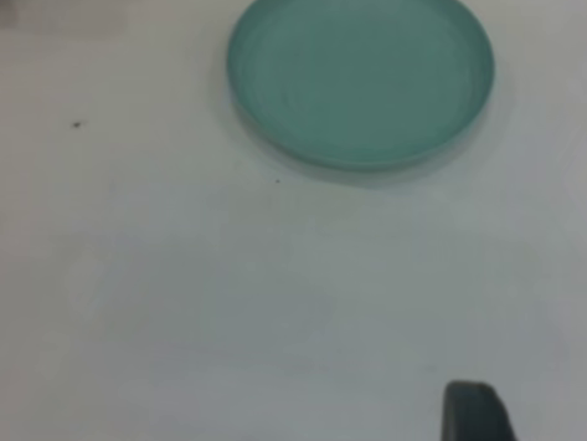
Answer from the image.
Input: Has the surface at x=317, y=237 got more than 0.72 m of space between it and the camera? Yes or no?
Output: no
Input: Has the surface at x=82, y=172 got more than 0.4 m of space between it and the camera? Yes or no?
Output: yes
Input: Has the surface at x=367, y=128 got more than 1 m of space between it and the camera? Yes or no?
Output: no
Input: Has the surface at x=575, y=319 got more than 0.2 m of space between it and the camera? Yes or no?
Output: yes
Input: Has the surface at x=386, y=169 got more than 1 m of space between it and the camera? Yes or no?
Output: no
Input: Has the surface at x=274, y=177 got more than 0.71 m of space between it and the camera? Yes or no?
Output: no
